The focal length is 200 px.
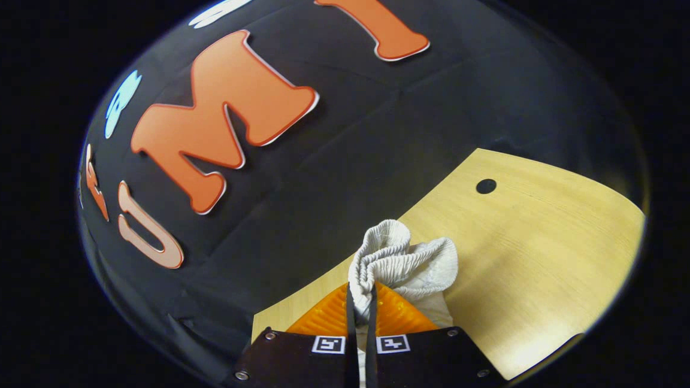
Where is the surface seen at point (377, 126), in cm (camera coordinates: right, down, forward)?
(7.1, -17.5, 40.9)

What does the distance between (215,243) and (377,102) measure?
1.899ft

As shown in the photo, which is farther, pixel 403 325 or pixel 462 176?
pixel 462 176

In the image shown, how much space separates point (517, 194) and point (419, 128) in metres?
0.291

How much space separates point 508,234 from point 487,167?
0.241m

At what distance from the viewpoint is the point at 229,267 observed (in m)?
0.454

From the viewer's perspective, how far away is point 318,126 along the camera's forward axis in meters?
0.384

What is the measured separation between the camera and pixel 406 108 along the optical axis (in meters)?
0.404

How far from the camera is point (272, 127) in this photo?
35.5 cm

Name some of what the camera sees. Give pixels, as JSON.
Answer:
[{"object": "table", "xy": [548, 244]}]

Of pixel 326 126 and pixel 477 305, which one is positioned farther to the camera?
pixel 326 126

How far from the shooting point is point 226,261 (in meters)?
0.448

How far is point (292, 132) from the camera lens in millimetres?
374

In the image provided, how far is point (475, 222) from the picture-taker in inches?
11.53

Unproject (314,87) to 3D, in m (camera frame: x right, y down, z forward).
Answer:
(-0.069, -0.256, 0.344)

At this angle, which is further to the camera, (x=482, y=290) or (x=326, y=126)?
(x=326, y=126)

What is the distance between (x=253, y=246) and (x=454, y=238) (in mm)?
470

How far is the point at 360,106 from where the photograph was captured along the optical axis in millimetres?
385
